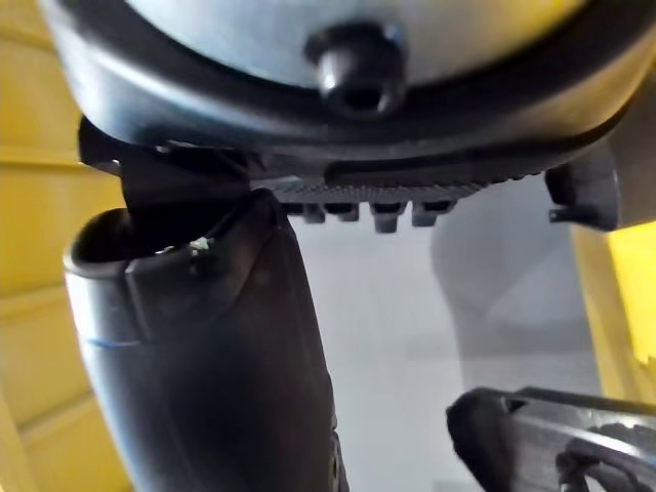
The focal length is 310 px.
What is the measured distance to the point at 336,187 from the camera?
0.260ft

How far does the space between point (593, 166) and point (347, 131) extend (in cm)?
7.4

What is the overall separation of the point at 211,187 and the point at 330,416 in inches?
2.43

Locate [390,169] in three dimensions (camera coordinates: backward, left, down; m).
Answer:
(-0.071, -0.013, -0.019)

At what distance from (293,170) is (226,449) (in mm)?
60

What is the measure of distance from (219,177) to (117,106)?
2.2 centimetres

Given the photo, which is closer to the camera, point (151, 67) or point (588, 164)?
point (151, 67)

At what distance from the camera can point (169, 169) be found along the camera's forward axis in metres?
0.066

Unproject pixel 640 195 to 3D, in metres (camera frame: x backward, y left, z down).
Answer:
(-0.081, -0.081, -0.015)

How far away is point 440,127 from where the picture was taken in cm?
6.0

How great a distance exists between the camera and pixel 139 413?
0.168ft

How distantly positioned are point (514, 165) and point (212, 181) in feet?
0.209

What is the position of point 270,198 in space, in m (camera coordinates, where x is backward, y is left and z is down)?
(-0.072, 0.015, -0.012)

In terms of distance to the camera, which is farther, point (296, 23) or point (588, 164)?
point (588, 164)

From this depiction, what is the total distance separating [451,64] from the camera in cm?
5.4

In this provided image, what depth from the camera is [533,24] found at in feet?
0.164

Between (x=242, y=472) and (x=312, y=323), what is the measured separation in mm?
34

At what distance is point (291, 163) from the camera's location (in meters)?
0.070

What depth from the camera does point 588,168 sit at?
0.288 ft

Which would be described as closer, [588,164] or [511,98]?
[511,98]

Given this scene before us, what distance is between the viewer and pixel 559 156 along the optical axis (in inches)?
2.62
